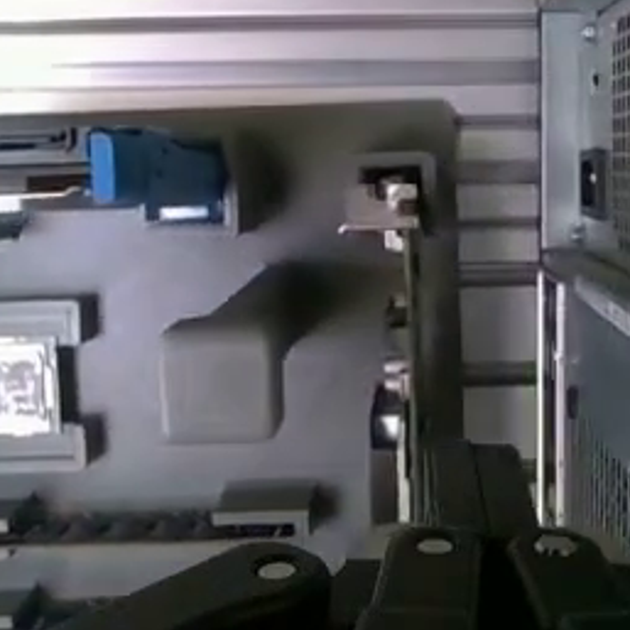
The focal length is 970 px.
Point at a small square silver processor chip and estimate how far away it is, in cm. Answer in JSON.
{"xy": [8, 378], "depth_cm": 35.8}
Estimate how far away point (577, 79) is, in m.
0.36
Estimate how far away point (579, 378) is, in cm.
29.5
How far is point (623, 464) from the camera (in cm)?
24.2
